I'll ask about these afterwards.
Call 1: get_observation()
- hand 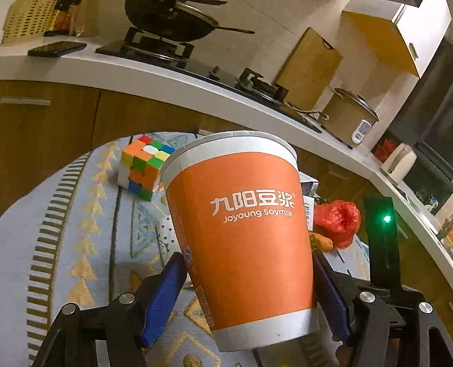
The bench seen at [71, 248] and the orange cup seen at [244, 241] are 19 cm apart.
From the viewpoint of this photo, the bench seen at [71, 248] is 17 cm away.
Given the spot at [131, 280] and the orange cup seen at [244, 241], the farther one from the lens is the spot at [131, 280].
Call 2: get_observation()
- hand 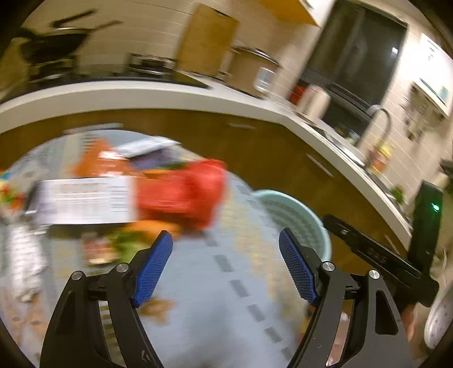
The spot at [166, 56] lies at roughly 71 cm from the camera.
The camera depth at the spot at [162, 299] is 16 cm.
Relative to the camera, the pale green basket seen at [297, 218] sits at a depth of 53 cm.
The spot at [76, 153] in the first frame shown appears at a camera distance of 40 cm.
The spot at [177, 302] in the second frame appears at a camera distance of 16 cm.
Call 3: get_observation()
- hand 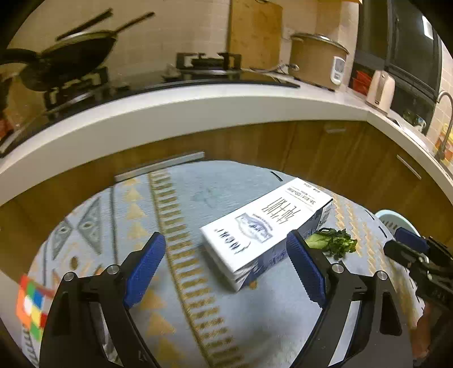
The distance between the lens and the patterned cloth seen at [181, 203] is 21 cm.
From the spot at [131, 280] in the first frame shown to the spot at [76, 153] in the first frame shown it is 37 cm.
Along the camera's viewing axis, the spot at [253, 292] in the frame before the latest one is 20 cm out.
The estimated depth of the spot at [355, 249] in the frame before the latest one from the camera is 13 cm.
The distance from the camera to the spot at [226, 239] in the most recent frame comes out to 14 cm.
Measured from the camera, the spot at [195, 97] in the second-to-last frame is 43 cm away.
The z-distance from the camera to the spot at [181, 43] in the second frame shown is 69 cm.
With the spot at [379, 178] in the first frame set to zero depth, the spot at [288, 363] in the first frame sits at -64 cm.
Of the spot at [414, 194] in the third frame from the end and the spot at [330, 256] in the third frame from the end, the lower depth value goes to the spot at [330, 256] in the third frame from the end.
